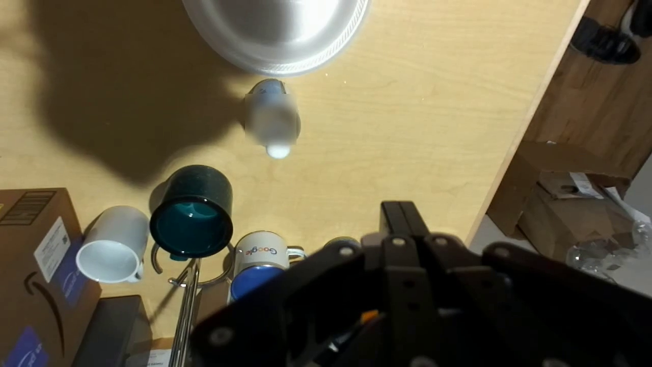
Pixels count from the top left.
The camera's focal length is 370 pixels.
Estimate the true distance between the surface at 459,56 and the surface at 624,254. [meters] ~1.24 metres
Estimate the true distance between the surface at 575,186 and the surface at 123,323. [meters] ~1.59 metres
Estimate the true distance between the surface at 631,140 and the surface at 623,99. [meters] ~0.25 metres
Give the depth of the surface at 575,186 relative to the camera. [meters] Roughly 1.48 metres.
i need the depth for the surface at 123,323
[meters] About 0.61 metres from the camera.
